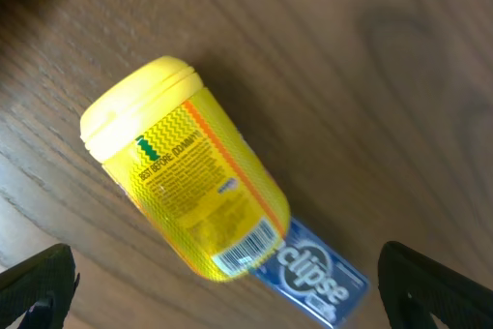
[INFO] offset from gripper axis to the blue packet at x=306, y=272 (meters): right by 0.047, then down by 0.061
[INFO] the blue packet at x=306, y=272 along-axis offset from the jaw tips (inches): 2.3
